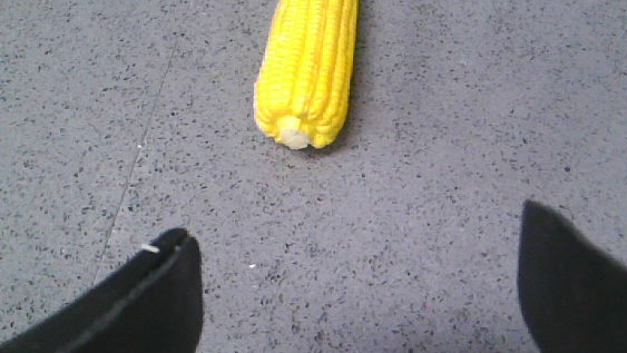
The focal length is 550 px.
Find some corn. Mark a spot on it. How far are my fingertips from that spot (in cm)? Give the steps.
Where the fingertips would meet: at (367, 264), depth ≈ 11.7 cm
Corn: at (305, 71), depth ≈ 28.2 cm
Forward = object depth − fingertip depth = 28.2 − 11.7 = 16.5 cm
Right of the fingertips ≈ -2.7 cm
Down from the fingertips ≈ -5.4 cm
Total distance = √(forward² + right² + down²) = √(16.5² + (-2.7)² + (-5.4)²) = 17.6 cm
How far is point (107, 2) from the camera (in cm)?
36.8
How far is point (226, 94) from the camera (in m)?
0.328
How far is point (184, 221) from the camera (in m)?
0.280
